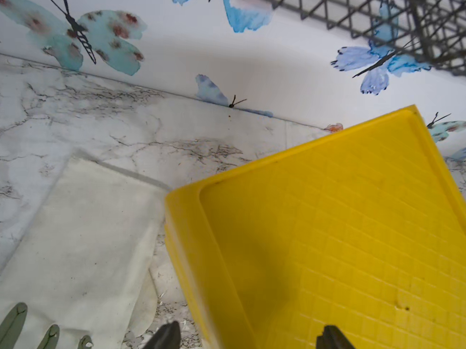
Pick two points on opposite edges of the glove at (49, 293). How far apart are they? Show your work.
Physical size ≈ 14.1 cm
Edges: (6, 266), (122, 340)
Apparent size = √((122 - 6)² + (340 - 266)²) = 138 px
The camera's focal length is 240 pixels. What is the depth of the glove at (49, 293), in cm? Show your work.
Depth = focal length × physical size / apparent size = 240 × 14.1 / 138 = 24.5 cm
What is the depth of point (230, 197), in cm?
11.4
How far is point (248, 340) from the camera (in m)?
0.101
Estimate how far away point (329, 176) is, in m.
0.135
